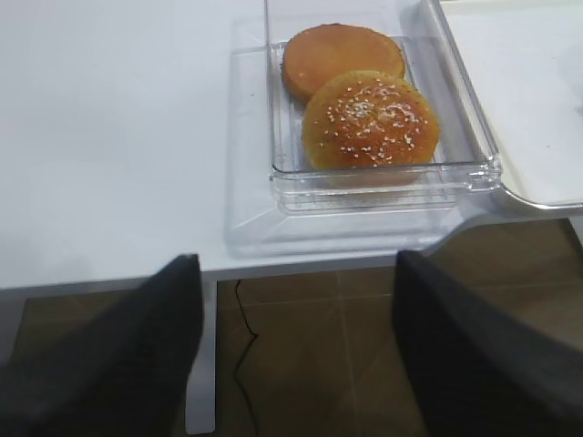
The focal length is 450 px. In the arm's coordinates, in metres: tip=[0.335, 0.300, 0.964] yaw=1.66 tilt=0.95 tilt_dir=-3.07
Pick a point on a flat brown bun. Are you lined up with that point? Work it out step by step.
Flat brown bun: pixel (342, 57)
Going straight down, the gripper lands at: (289, 393)
Error right in the image ≈ 0.044 m
Error up in the image ≈ 0.239 m
Image right, in the arm's axes = (cos(yaw), sin(yaw)) = (cos(1.66), sin(1.66)) = (-0.089, 0.996)
Image up, in the arm's axes = (-sin(yaw), cos(yaw)) = (-0.996, -0.089)
Move = error right * image right + error up * image up = 0.044 * (-0.089, 0.996) + 0.239 * (-0.996, -0.089) = (-0.242, 0.023) m
Target = tip + move = (0.335, 0.300) + (-0.242, 0.023) = (0.093, 0.323) m
Distance to move = sqrt((-0.242)^2 + 0.023^2) = 0.243 m
Lined up (within 0.02 m)? 0.243 >= 0.02, so no
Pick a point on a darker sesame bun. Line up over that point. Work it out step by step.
Darker sesame bun: pixel (371, 121)
Going straight down, the gripper lands at: (289, 393)
Error right in the image ≈ 0.051 m
Error up in the image ≈ 0.145 m
Image right, in the arm's axes = (cos(yaw), sin(yaw)) = (cos(1.66), sin(1.66)) = (-0.089, 0.996)
Image up, in the arm's axes = (-sin(yaw), cos(yaw)) = (-0.996, -0.089)
Move = error right * image right + error up * image up = 0.051 * (-0.089, 0.996) + 0.145 * (-0.996, -0.089) = (-0.149, 0.038) m
Target = tip + move = (0.335, 0.300) + (-0.149, 0.038) = (0.186, 0.338) m
Distance to move = sqrt((-0.149)^2 + 0.038^2) = 0.154 m
Lined up to begin with (within 0.02 m)? 0.154 >= 0.02, so no
